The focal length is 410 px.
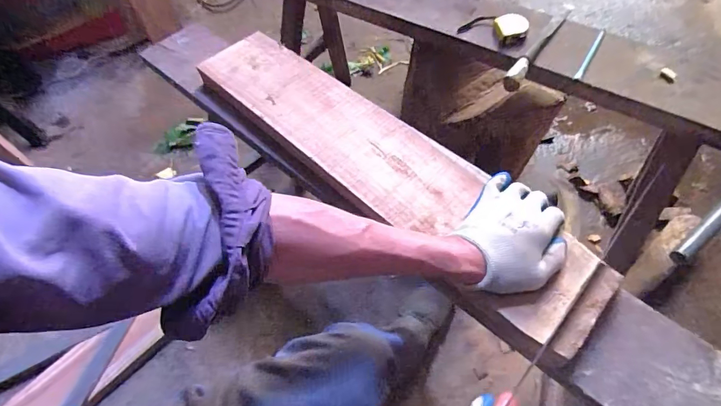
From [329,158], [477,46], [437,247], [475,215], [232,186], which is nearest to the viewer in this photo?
[232,186]

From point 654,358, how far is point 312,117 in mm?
515

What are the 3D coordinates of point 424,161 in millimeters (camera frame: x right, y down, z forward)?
(87, -57, 562)

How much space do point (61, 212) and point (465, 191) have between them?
1.376 ft

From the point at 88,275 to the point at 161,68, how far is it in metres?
0.621

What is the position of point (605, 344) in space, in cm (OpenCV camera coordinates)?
(26.1, 15.1, 44.2)

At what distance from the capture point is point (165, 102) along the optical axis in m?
1.438

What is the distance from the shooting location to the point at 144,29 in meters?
1.537

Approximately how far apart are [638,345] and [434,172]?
29.6 centimetres

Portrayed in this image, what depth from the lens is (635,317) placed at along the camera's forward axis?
460mm

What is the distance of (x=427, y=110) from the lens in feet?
3.266

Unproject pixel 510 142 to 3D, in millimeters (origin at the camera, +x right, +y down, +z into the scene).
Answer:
(325, -131, 899)

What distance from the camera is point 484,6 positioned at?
788 millimetres

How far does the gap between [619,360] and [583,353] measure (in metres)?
0.037

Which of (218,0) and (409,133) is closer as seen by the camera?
(409,133)

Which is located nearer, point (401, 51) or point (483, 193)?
point (483, 193)

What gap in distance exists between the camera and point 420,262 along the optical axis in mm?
398

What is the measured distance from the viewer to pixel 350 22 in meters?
1.447

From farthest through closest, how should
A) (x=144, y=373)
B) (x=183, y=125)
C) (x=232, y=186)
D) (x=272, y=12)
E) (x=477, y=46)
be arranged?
(x=272, y=12)
(x=183, y=125)
(x=144, y=373)
(x=477, y=46)
(x=232, y=186)

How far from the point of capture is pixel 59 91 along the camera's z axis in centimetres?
146.1

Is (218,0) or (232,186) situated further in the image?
(218,0)

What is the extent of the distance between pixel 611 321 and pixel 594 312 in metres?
0.044

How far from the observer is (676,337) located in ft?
1.469
